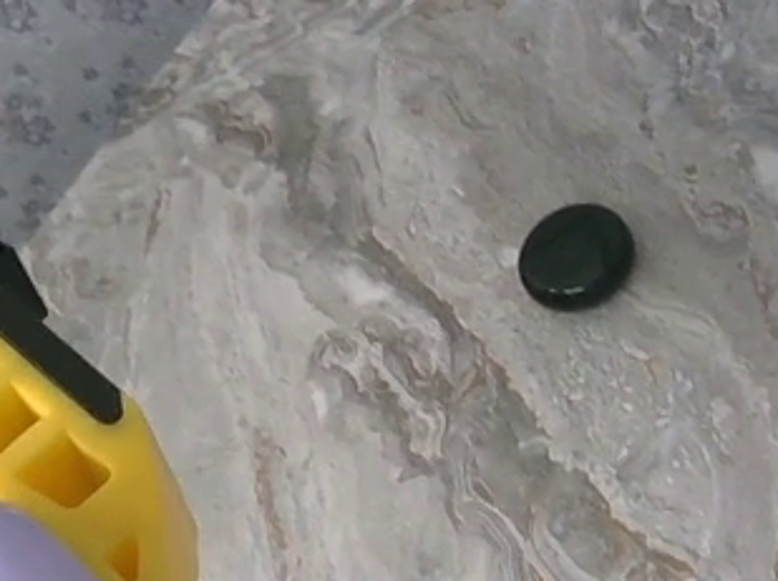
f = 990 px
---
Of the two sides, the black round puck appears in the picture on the right.
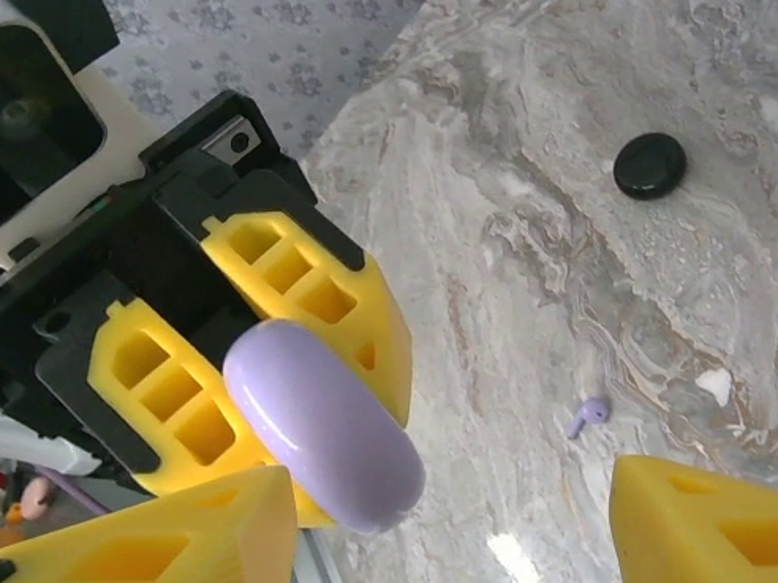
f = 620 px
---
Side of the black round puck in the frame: right.
